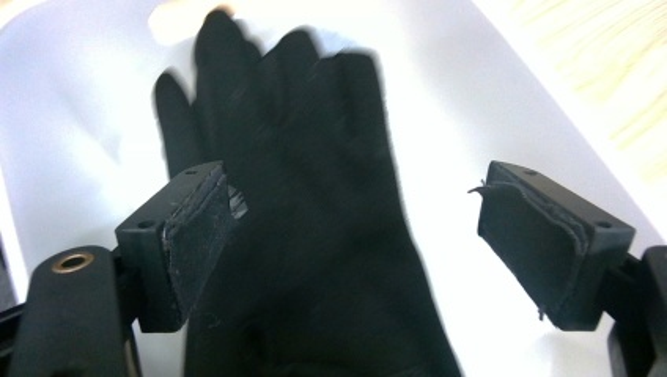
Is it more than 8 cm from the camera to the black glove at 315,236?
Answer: Yes
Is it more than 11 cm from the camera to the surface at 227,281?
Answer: Yes
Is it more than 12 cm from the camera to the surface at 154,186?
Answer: Yes
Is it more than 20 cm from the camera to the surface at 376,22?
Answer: Yes
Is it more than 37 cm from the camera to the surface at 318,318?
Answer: No
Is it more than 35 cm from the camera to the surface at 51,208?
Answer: No
